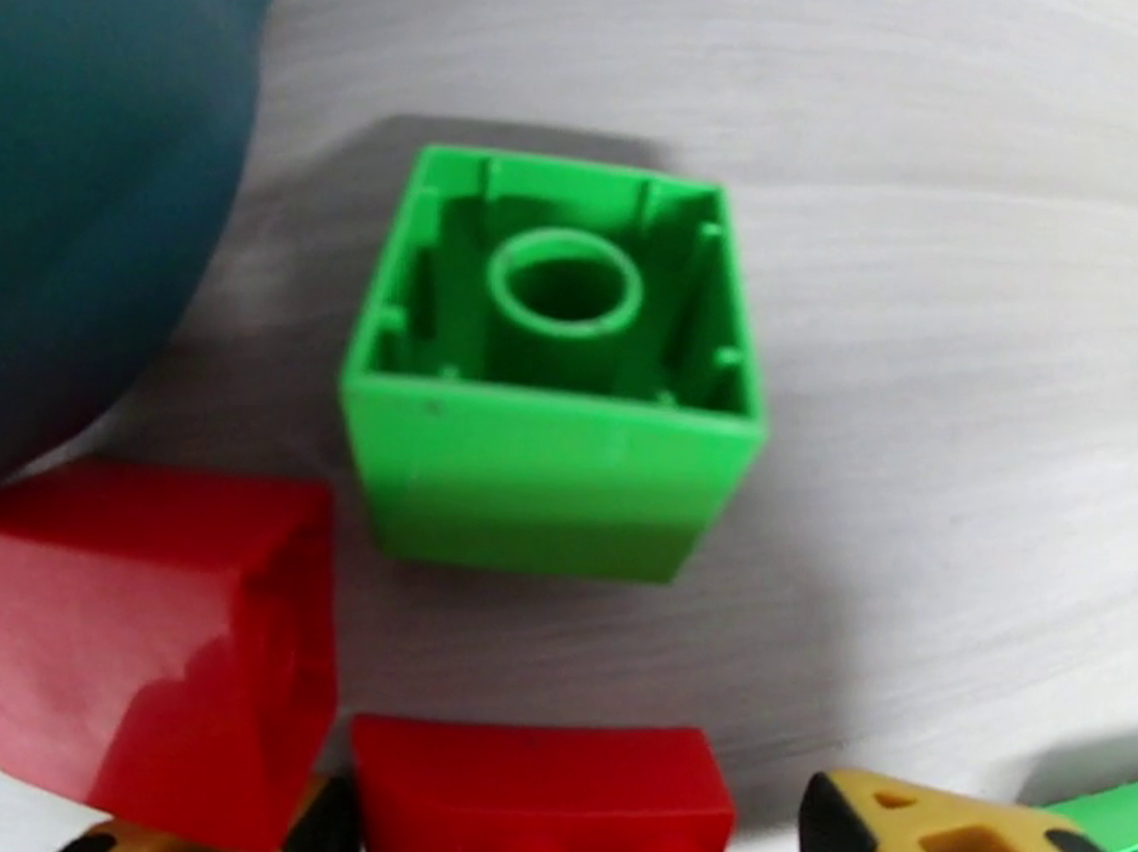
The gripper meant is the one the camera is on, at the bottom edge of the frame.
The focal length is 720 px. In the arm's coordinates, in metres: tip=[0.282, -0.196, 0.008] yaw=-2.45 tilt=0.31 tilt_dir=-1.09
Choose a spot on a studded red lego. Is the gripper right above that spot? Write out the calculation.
Studded red lego: pixel (543, 842)
Where the gripper would land: (568, 829)
Offset right in the picture ≈ -0.005 m
Offset up in the picture ≈ 0.013 m
Picture right, in the arm's axes = (cos(yaw), sin(yaw)) = (cos(-2.45), sin(-2.45)) = (-0.770, -0.638)
Picture up, in the arm's axes = (-sin(yaw), cos(yaw)) = (0.638, -0.770)
Move = offset right × picture right + offset up × picture up = -0.005 × (-0.770, -0.638) + 0.013 × (0.638, -0.770) = (0.012, -0.007) m
New position = tip + move = (0.282, -0.196) + (0.012, -0.007) = (0.294, -0.203) m
Distance to move = √(0.012² + (-0.007)²) = 0.014 m
Lined up (within 0.02 m)? 0.014 < 0.02, so yes
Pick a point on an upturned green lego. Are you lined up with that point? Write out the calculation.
Upturned green lego: pixel (560, 415)
Where the gripper would land: (568, 829)
Offset right in the picture ≈ -0.005 m
Offset up in the picture ≈ 0.058 m
Picture right, in the arm's axes = (cos(yaw), sin(yaw)) = (cos(-2.45), sin(-2.45)) = (-0.770, -0.638)
Picture up, in the arm's axes = (-sin(yaw), cos(yaw)) = (0.638, -0.770)
Move = offset right × picture right + offset up × picture up = -0.005 × (-0.770, -0.638) + 0.058 × (0.638, -0.770) = (0.041, -0.041) m
New position = tip + move = (0.282, -0.196) + (0.041, -0.041) = (0.323, -0.237) m
Distance to move = √(0.041² + (-0.041)²) = 0.058 m
Lined up (within 0.02 m)? 0.058 ≥ 0.02, so no
